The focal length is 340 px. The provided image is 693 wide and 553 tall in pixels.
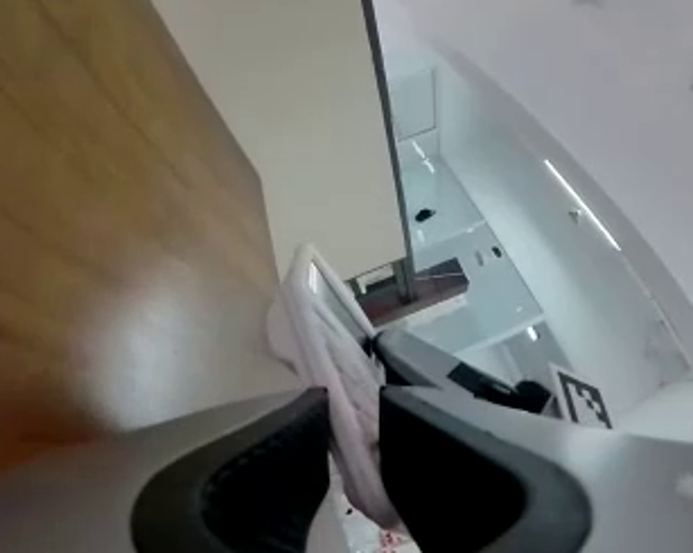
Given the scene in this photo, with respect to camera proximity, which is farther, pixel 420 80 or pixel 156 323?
pixel 420 80

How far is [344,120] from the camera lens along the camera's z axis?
0.531 meters

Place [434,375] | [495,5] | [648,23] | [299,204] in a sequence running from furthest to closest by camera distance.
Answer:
[495,5] > [648,23] > [299,204] > [434,375]

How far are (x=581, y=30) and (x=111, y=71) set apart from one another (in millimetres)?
3364

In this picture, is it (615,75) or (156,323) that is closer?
(156,323)

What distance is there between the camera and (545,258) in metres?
3.126

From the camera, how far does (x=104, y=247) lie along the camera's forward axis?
162mm

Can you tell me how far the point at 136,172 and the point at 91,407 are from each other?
159 mm

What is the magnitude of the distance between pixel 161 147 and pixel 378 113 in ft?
1.297

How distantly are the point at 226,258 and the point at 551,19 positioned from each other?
3.413m

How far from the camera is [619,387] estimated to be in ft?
8.403

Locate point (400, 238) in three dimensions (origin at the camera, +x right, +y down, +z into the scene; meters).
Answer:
(0.148, -0.104, 0.916)

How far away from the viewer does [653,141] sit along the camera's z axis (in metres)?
1.477

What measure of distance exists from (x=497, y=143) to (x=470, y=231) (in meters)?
1.172

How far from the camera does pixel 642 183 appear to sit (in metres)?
1.394

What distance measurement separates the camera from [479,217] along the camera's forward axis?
3.614 metres

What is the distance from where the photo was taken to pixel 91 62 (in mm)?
175

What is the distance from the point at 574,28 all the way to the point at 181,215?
336.5cm

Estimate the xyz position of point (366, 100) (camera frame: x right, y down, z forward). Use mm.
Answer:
(32, -288, 509)

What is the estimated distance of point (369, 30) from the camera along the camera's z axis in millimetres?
406

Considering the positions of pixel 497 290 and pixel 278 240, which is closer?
pixel 278 240

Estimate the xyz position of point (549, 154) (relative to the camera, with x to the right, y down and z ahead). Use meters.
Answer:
(1.231, -0.710, 1.770)

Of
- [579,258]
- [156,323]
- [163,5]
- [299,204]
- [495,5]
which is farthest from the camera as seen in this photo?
[579,258]
